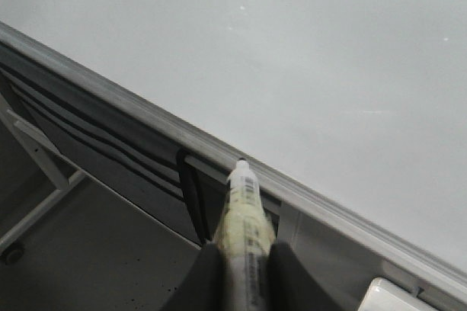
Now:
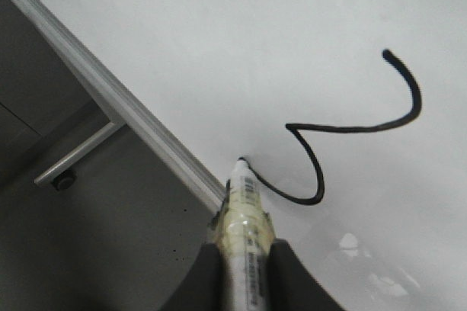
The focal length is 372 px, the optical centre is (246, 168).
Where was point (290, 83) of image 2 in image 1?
[174, 15]
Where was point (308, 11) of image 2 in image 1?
out of view
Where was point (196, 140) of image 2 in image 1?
[129, 77]
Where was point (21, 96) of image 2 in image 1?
out of view
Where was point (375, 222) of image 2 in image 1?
[230, 77]
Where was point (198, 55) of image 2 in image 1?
[123, 19]
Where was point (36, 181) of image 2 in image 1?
out of view
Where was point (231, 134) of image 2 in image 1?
[149, 62]
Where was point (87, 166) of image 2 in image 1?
[36, 237]
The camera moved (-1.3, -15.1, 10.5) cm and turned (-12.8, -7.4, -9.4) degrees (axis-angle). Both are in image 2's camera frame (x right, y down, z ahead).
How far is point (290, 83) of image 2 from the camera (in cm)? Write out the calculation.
In image 1: (174, 15)
Lens distortion: small
Corrected for the turn = (174, 15) rotated by (12.8, 7.4, 9.4) degrees = (253, -98)
Shift in y = -98 - 83 = -181 px
Pixels from centre = -98 - 168 = -266 px
Depth = (focal length · move down - pixels from centre · move ahead) / shift = (372 · (-15.1) - (-266) · 10.5) / (-181) = (-5617.2 - (-2793)) / (-181) = -2824.2 / (-181) = 15.6 cm
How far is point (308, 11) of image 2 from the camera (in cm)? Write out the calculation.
In image 1: out of view, so can't triangulate
Depth by eye ≈ 14.1 cm
